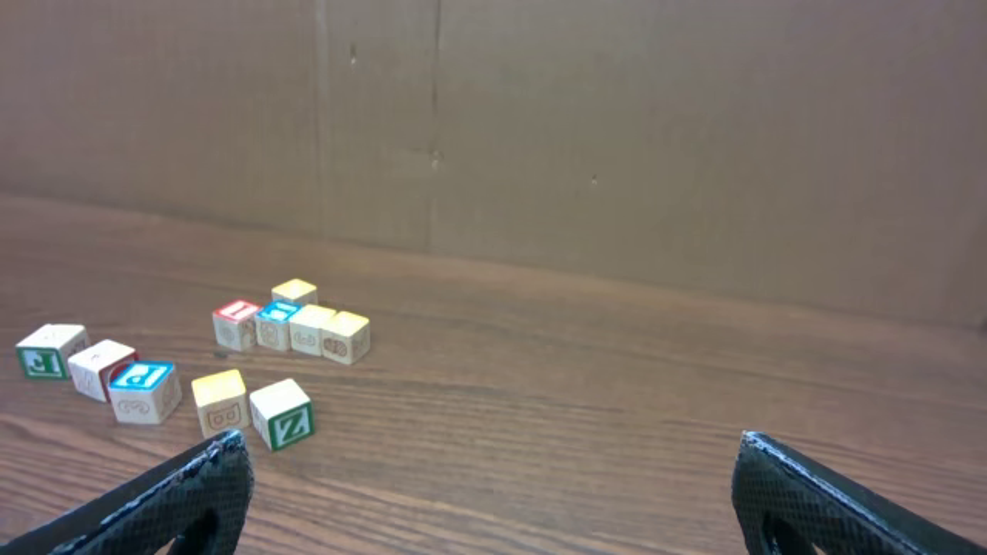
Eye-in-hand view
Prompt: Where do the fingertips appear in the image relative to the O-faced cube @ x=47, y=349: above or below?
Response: Below.

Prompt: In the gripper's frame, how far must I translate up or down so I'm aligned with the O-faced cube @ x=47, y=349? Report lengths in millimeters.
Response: Down 129 millimeters.

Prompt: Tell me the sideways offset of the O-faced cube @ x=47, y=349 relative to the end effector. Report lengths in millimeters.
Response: Left 327 millimeters.

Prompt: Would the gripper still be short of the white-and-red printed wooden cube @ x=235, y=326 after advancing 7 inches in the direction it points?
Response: Yes.

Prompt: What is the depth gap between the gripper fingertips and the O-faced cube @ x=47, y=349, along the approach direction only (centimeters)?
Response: 23 centimeters.

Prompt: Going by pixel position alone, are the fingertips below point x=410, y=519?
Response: No.

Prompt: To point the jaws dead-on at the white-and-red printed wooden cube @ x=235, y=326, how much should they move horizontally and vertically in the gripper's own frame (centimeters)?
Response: Left 21 centimeters and down 14 centimeters.

